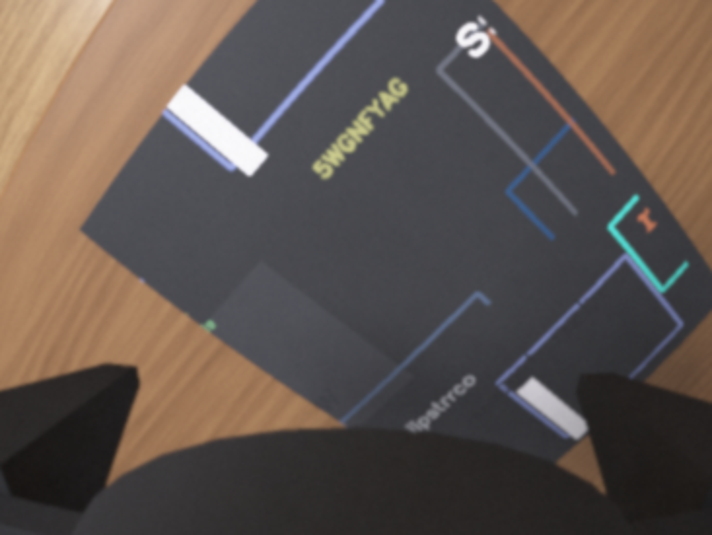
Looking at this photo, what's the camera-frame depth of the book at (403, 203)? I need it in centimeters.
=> 16.8
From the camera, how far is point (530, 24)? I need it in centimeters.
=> 15.9
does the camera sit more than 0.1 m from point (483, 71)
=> yes
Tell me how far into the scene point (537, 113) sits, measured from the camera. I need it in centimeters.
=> 16.0
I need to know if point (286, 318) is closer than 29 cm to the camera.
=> yes
